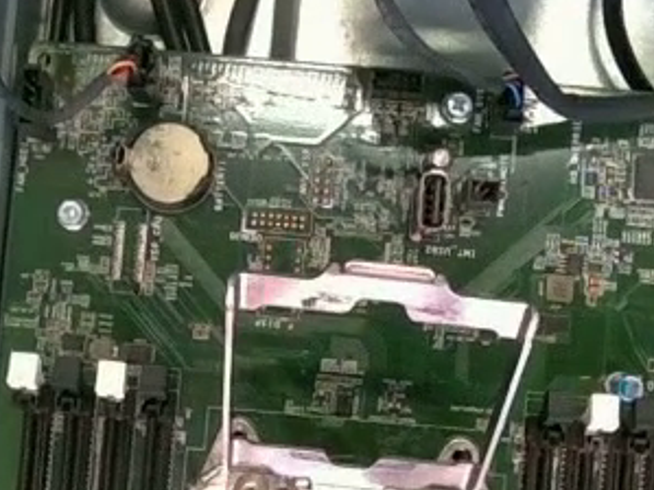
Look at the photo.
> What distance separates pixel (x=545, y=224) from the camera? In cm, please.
about 22.4 centimetres
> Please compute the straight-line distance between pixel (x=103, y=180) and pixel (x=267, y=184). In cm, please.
about 4.2 centimetres
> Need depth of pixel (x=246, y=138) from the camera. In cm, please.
about 22.5 centimetres
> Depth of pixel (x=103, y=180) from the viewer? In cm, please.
about 22.2 centimetres
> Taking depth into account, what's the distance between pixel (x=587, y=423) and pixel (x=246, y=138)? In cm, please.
about 10.9 centimetres
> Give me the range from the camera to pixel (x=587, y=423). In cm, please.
about 20.0 centimetres
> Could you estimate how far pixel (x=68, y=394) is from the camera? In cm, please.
about 19.9 centimetres
